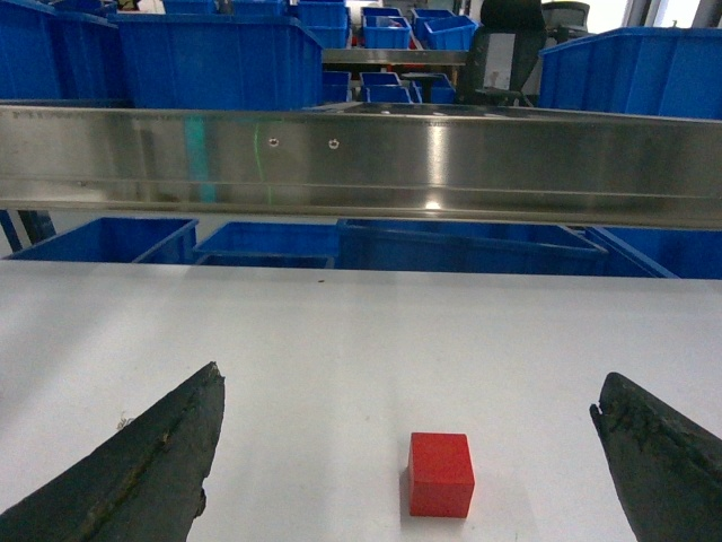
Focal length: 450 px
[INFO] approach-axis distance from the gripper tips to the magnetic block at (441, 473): 9.3 cm
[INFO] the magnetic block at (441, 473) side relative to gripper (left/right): Right
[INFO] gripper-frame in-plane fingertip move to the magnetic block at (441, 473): Right by 3.1 cm, down by 15.8 cm
